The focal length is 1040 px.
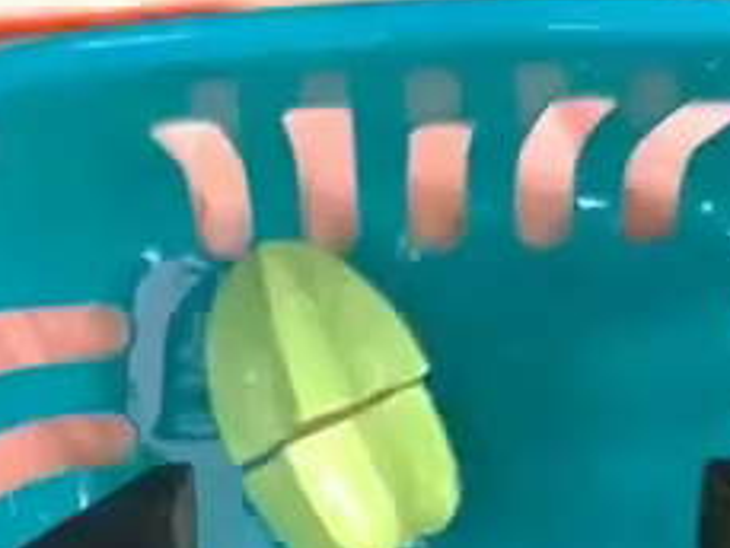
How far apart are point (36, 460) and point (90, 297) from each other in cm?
4.0

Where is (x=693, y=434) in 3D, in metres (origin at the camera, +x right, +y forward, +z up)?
(0.081, 0.254, -0.040)

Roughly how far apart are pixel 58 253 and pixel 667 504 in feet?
0.52

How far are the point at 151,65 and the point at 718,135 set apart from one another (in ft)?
0.41

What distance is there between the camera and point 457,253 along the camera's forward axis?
254mm

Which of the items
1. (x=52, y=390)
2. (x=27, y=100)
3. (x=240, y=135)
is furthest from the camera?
(x=52, y=390)

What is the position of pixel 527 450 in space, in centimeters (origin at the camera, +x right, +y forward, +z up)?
(4.0, 25.6, -4.4)

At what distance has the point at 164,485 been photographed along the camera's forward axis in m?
0.10

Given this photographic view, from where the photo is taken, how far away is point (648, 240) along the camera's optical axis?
25.2 centimetres

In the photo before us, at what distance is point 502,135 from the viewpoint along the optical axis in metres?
0.23

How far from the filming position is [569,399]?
0.837ft

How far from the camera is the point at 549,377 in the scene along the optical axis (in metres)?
0.26

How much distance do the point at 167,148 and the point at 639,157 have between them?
10.8cm

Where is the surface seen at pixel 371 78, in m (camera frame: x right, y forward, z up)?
(0.001, 0.174, 0.032)

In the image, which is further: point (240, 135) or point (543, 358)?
point (543, 358)

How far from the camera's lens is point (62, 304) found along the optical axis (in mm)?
240

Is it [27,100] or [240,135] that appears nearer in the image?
[27,100]

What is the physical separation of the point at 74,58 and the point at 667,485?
17.5cm

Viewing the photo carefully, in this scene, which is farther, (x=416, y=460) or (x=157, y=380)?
(x=157, y=380)

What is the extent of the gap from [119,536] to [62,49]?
98 millimetres

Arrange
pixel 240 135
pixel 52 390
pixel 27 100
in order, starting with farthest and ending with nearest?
pixel 52 390 > pixel 240 135 > pixel 27 100

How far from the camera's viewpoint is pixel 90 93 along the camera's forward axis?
6.62 inches

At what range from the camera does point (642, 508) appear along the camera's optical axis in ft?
0.84
